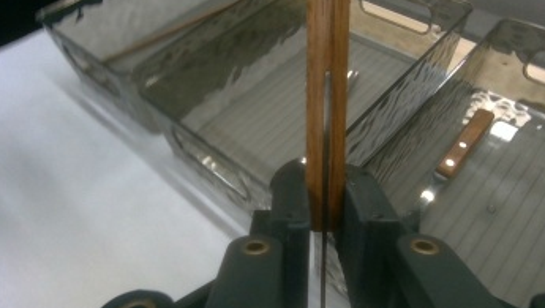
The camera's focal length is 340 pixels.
what depth is the spot at pixel (193, 62) at
A) 11.7 inches
B) 7.1 inches
Answer: A)
Distance from the spot at pixel (283, 204) to the spot at pixel (193, 62)?
A) 21.4 inches
B) 14.4 inches
C) 9.7 inches
Answer: C)
Determine whether the spot at pixel (283, 204) is positioned farther from the camera than the spot at pixel (255, 111).
A) Yes
B) No
Answer: B)
What's the camera depth reading for the spot at pixel (228, 30)?
A) 50.1 inches
B) 31.4 inches
C) 12.3 inches
D) 19.6 inches
Answer: C)
